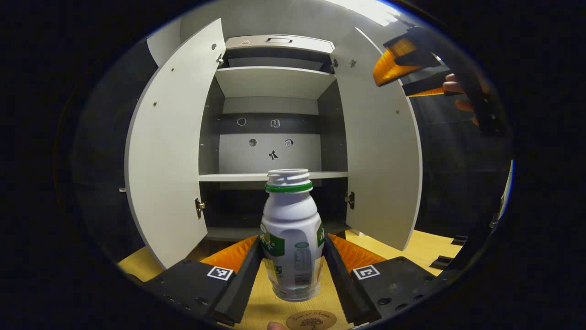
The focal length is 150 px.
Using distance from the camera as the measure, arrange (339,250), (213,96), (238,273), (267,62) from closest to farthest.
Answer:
(238,273) < (339,250) < (213,96) < (267,62)

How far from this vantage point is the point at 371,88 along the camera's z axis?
0.962 ft

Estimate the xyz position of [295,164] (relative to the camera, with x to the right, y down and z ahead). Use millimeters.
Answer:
(15, -15, 694)

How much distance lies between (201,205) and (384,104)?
0.560 m

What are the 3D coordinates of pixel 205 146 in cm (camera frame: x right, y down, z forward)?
(-30.6, -8.1, 45.3)

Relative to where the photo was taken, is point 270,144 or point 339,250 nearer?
point 339,250

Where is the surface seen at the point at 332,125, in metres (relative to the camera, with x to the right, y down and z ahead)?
(0.170, -0.196, 0.575)

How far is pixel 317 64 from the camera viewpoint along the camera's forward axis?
1.875ft

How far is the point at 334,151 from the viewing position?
578 millimetres

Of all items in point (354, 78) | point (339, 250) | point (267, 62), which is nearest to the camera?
point (339, 250)

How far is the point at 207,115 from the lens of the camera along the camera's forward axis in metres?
0.434

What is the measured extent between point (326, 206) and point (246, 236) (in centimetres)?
36.8

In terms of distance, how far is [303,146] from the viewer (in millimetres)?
704

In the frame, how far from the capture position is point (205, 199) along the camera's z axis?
1.326ft

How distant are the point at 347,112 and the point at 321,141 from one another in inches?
10.94

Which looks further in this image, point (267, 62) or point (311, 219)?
point (267, 62)

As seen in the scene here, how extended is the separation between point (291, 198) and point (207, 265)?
0.086 m

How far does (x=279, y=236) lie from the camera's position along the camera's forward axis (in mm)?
101

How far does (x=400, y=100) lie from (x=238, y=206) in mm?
710

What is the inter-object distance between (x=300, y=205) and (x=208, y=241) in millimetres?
436

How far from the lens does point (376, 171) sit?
1.064 feet

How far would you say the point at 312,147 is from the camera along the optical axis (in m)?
0.714
